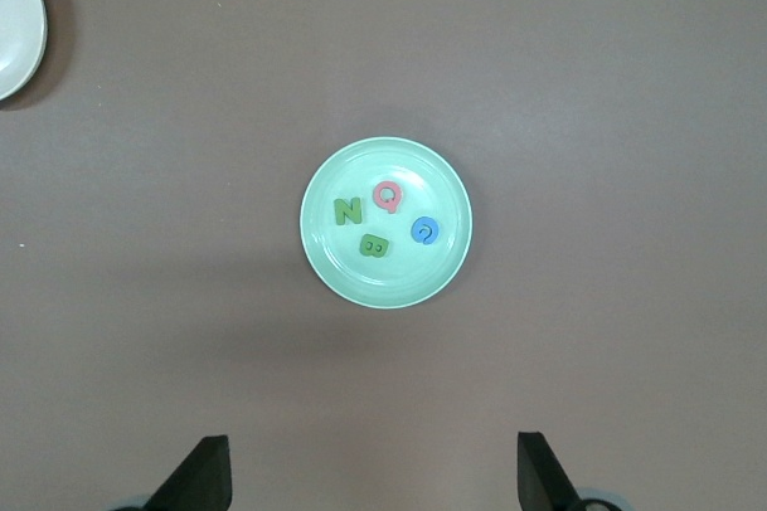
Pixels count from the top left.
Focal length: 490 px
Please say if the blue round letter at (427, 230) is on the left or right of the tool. right
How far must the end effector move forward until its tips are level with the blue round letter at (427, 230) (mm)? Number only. 424
